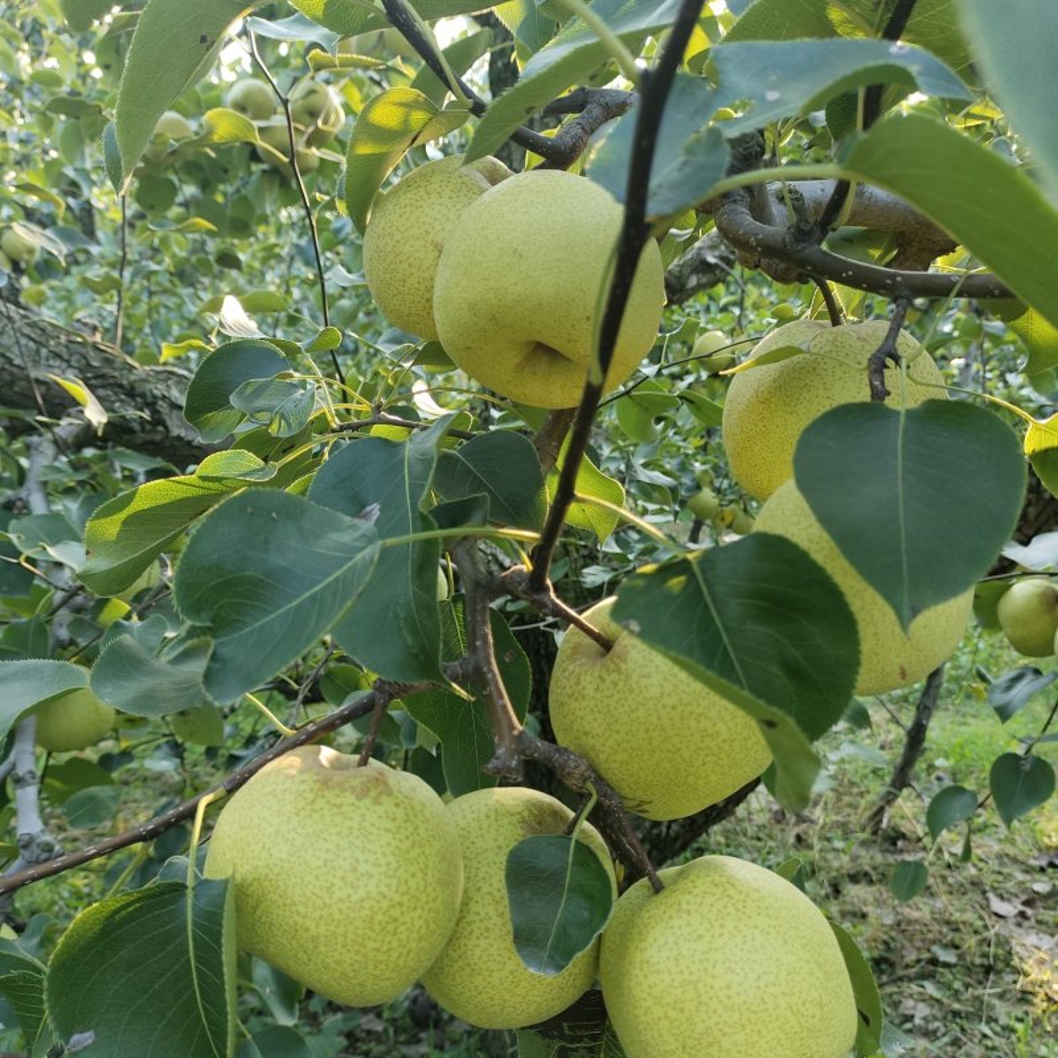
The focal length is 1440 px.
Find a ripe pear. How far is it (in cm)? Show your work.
Location: (340, 873)
Endpoints: (253, 778), (425, 968)
Size in pixels = sqrt((425 - 253)**2 + (968 - 778)**2) = 256 px
Real size ~ 8.6 cm
Depth = focal length * real size / size in pixels = 1440 * 8.6 / 256 = 48.4 cm
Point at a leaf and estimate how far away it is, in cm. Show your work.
Location: (754, 639)
Endpoints: (677, 560), (836, 721)
Size in pixels = sqrt((836 - 677)**2 + (721 - 560)**2) = 226 px
Real size ~ 6.6 cm
Depth = focal length * real size / size in pixels = 1440 * 6.6 / 226 = 42.1 cm
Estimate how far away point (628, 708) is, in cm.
50.7
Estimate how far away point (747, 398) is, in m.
0.556
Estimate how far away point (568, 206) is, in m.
0.474
